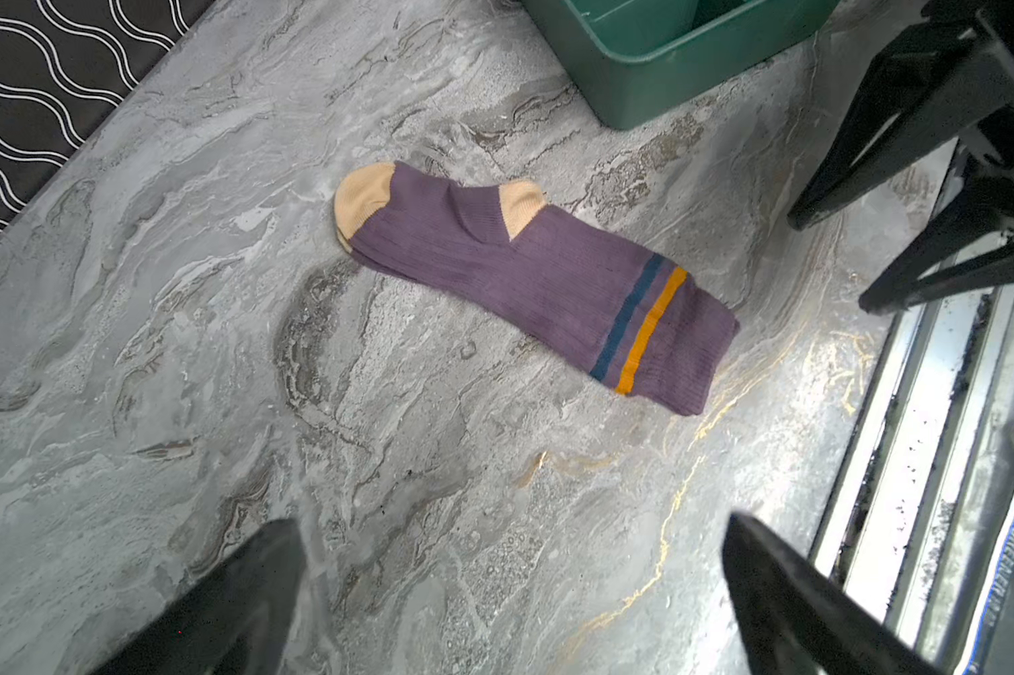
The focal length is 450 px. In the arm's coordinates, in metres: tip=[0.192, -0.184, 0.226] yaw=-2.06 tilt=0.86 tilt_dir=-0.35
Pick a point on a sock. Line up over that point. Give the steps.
Sock: at (577, 285)
Going straight down, the gripper lands at: (565, 509)
Gap right in the picture ≈ 0.016 m
Gap up in the picture ≈ 0.144 m
Picture right, in the arm's axes = (cos(yaw), sin(yaw)) = (cos(-2.06), sin(-2.06)) = (-0.470, -0.883)
Picture up, in the arm's axes = (-sin(yaw), cos(yaw)) = (0.883, -0.470)
Move = gap right × picture right + gap up × picture up = 0.016 × (-0.470, -0.883) + 0.144 × (0.883, -0.470) = (0.120, -0.082) m
Target = tip + move = (0.192, -0.184) + (0.120, -0.082) = (0.312, -0.266) m
Length of the move = √(0.120² + (-0.082)²) = 0.145 m
Lined up before the move (within 0.02 m)? 0.145 ≥ 0.02, so no
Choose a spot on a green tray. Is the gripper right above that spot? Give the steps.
Green tray: at (662, 3)
Going straight down, the gripper lands at: (565, 509)
Gap right in the picture ≈ 0.095 m
Gap up in the picture ≈ 0.344 m
Picture right, in the arm's axes = (cos(yaw), sin(yaw)) = (cos(-2.06), sin(-2.06)) = (-0.470, -0.883)
Picture up, in the arm's axes = (-sin(yaw), cos(yaw)) = (0.883, -0.470)
Move = gap right × picture right + gap up × picture up = 0.095 × (-0.470, -0.883) + 0.344 × (0.883, -0.470) = (0.259, -0.246) m
Target = tip + move = (0.192, -0.184) + (0.259, -0.246) = (0.451, -0.430) m
Length of the move = √(0.259² + (-0.246)²) = 0.357 m
Lined up (within 0.02 m)? 0.357 ≥ 0.02, so no
